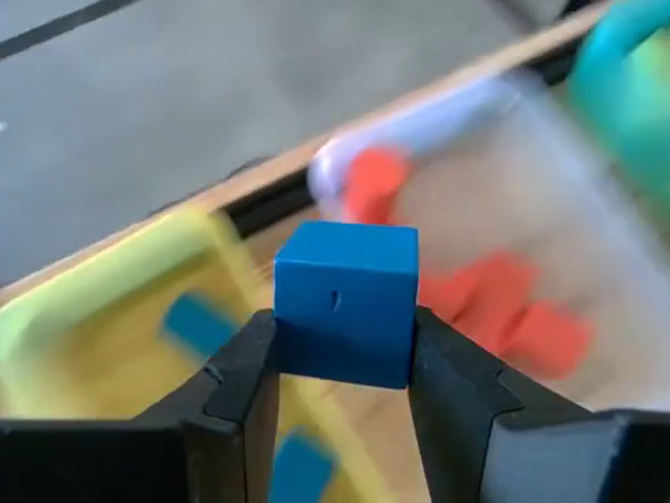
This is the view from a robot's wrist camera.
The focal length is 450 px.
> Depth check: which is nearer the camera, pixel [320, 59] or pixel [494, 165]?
Pixel [494, 165].
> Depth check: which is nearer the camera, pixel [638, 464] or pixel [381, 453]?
Pixel [638, 464].
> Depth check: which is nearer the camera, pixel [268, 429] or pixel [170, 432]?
Pixel [170, 432].
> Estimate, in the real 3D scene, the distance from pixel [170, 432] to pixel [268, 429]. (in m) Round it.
roughly 0.06 m
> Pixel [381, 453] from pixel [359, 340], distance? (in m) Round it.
Estimated: 0.18 m.
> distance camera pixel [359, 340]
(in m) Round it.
Close to 0.09 m.
